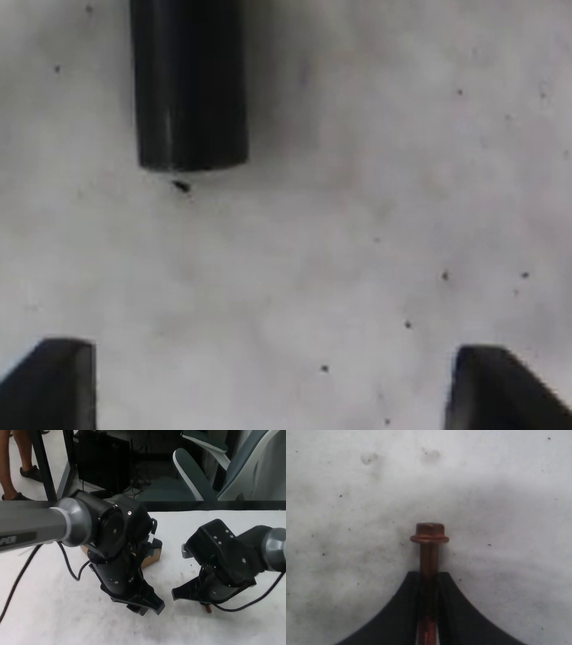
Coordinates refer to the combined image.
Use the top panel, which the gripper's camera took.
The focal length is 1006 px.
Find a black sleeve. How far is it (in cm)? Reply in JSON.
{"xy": [187, 58], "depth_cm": 14.6}
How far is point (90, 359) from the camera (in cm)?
11.2
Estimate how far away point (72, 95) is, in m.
0.159
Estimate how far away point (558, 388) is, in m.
0.175
